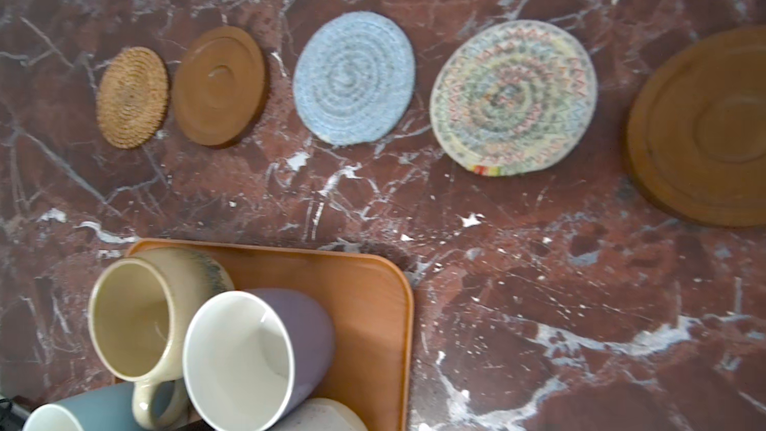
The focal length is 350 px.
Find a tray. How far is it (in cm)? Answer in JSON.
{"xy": [359, 287], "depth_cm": 28.7}
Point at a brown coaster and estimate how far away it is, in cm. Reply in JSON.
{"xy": [130, 103], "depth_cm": 38.9}
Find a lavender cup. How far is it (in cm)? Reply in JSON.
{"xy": [260, 335], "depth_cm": 29.8}
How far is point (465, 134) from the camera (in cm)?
25.9
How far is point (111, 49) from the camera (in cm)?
41.1
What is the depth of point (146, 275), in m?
0.280
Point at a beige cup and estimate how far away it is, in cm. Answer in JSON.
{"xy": [134, 321], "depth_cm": 29.3}
